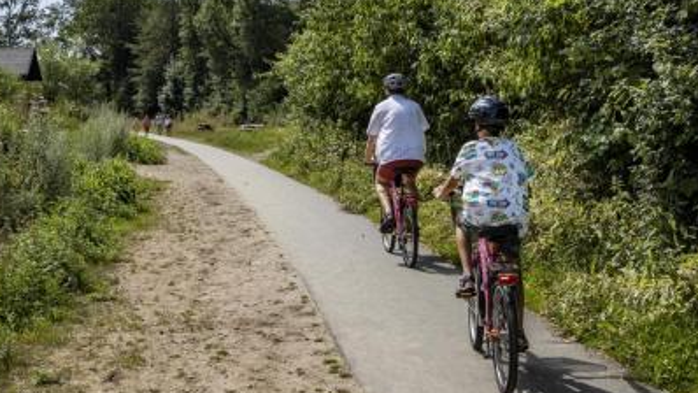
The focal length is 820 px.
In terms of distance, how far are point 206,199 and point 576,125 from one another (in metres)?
8.22

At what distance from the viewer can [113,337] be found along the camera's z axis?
22.8 ft

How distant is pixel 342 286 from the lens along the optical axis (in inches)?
337

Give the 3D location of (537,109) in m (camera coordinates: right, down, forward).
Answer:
(2.62, -1.21, 11.76)

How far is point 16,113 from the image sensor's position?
1420cm

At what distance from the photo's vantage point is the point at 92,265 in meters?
9.50

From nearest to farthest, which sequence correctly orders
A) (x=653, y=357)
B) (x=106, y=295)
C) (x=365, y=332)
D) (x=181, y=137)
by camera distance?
(x=653, y=357) → (x=365, y=332) → (x=106, y=295) → (x=181, y=137)

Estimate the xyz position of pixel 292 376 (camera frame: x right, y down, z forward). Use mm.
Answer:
(-423, 1334, 5994)

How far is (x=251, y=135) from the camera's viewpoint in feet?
124

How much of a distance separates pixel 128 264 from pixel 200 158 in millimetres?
18036

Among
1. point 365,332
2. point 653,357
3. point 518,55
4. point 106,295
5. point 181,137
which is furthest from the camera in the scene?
point 181,137

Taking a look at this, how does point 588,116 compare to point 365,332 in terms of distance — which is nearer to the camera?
point 365,332

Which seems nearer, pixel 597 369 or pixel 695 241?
pixel 597 369

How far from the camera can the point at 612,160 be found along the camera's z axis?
8636 millimetres

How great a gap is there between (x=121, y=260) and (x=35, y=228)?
3.61 ft

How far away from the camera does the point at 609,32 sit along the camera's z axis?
27.6 ft

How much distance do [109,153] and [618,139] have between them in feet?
49.5

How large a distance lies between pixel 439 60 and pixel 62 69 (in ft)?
152

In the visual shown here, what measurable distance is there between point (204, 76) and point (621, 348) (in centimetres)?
7192

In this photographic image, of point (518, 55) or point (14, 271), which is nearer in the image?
point (14, 271)

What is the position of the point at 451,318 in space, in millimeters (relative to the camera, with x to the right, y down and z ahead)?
(914, 1094, 7372)

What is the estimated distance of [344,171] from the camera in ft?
54.8

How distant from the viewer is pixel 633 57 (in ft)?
27.6
